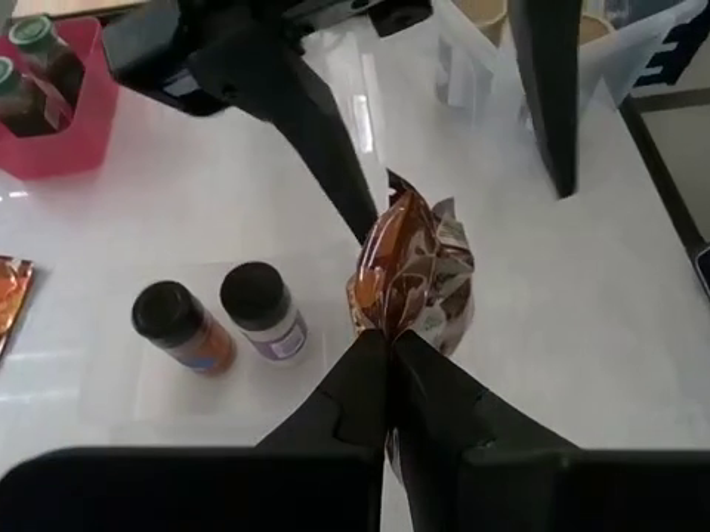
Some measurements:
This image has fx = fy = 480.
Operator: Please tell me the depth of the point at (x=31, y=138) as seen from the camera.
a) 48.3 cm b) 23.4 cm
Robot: a
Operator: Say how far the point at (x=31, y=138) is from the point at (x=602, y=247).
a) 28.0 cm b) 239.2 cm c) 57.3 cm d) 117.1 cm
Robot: c
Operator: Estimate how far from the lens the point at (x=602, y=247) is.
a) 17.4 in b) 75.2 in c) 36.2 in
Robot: a
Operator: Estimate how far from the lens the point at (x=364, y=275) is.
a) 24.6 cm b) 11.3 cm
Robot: b
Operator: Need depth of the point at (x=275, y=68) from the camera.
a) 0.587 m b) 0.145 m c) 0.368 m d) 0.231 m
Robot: b
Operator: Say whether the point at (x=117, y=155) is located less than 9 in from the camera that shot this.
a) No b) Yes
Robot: a
